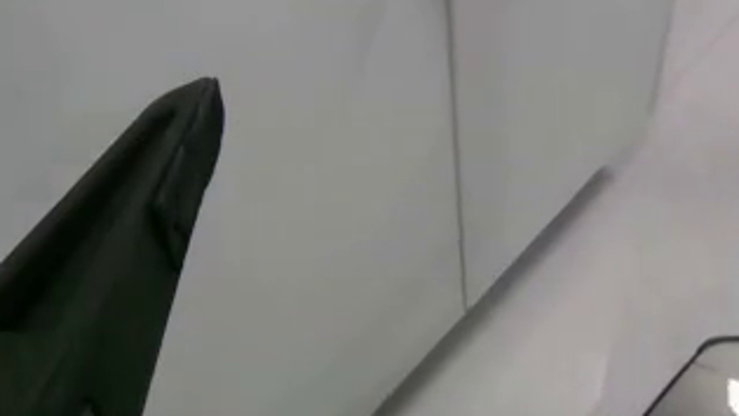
Operator: Find the distance between point <543, 41> and the camera. (in m) Number only.
Robot: 0.660
Operator: How much distance separates the camera from point <428, 372> in m? Number only.
Robot: 0.880
Operator: Point <686, 97> or point <575, 320>: which one is nearer the camera?
Robot: point <575, 320>
Operator: Ranking point <662, 217> and point <167, 203> by distance from the camera, which comes out farther?
Robot: point <662, 217>
Operator: Could you estimate how far point <608, 175> is from the camera in m? Number only.
Robot: 1.031
